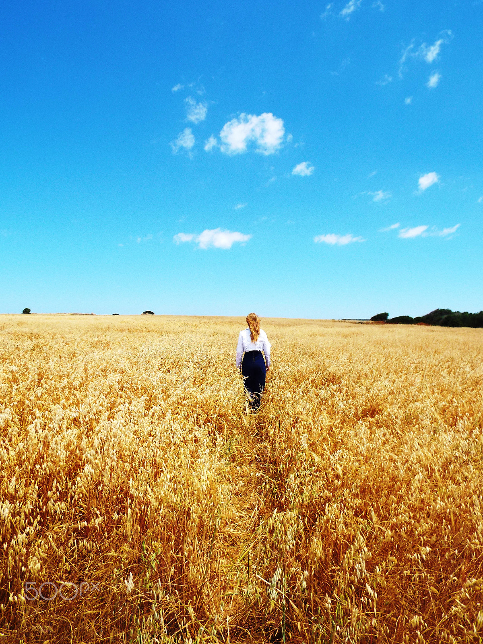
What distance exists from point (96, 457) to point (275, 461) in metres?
2.02

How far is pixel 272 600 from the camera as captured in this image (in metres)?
1.74

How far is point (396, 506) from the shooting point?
7.83ft

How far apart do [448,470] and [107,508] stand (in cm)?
329

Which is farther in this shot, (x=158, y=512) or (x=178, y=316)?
(x=178, y=316)

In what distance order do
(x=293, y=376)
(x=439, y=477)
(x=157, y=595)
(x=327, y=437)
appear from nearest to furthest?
(x=157, y=595), (x=439, y=477), (x=327, y=437), (x=293, y=376)

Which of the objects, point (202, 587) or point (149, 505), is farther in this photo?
point (149, 505)

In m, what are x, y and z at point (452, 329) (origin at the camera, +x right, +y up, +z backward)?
(27.14, -0.91, -35.75)

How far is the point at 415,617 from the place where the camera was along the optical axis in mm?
1486

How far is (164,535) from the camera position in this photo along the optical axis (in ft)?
6.78

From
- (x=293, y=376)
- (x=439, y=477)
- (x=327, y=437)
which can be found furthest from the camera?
(x=293, y=376)

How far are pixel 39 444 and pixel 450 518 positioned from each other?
12.7 ft

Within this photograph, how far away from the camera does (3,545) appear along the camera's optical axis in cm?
194

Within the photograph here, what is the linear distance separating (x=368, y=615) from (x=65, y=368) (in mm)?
6789

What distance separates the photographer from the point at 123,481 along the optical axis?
8.45ft

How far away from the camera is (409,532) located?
2.16 meters

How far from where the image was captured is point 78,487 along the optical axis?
2441 millimetres

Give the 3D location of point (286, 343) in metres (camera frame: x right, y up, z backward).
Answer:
(2.19, -1.03, -13.56)

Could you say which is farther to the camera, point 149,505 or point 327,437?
point 327,437

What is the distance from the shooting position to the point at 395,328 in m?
35.7

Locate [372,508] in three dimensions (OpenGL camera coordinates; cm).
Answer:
(110, -157, -234)

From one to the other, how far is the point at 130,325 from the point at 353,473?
26.8 meters

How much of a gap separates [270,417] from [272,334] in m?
14.5
